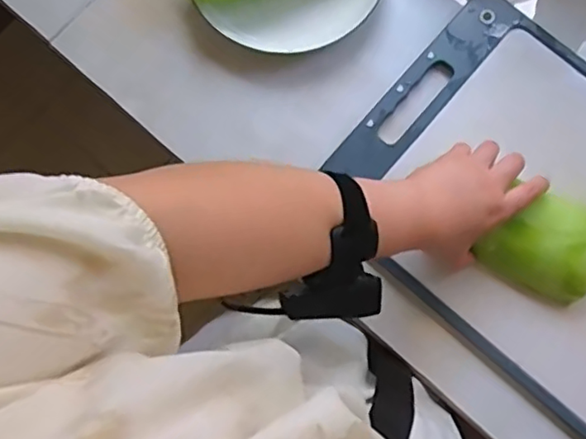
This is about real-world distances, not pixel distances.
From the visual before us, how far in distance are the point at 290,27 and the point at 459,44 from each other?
0.555 ft

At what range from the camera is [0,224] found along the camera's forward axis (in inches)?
10.18

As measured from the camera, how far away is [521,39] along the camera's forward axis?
21.87 inches

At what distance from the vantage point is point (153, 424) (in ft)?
0.704

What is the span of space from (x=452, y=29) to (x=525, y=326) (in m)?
0.297

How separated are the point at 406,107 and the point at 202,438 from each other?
413mm

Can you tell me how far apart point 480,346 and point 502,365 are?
0.085 ft

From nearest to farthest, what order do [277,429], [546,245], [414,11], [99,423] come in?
[99,423] → [277,429] → [546,245] → [414,11]

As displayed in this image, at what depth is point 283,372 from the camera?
325 mm

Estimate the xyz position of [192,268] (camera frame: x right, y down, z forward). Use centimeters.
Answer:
(-5.0, 2.5, 33.6)

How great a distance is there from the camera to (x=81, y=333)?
0.276 m

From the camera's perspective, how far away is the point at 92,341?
28.0 cm

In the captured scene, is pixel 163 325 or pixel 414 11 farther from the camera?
pixel 414 11

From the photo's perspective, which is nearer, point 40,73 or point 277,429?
point 277,429

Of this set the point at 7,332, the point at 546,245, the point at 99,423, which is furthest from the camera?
the point at 546,245

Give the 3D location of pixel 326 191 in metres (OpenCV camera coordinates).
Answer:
(0.023, -0.019, 0.397)

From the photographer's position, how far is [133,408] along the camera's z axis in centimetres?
21.3

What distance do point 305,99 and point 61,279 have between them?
15.22 inches

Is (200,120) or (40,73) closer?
(200,120)

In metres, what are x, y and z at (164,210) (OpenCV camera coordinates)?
(-0.060, -0.006, 0.315)

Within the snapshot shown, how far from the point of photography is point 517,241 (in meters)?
0.514

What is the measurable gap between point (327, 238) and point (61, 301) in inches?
6.62

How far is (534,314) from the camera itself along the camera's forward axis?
529 millimetres
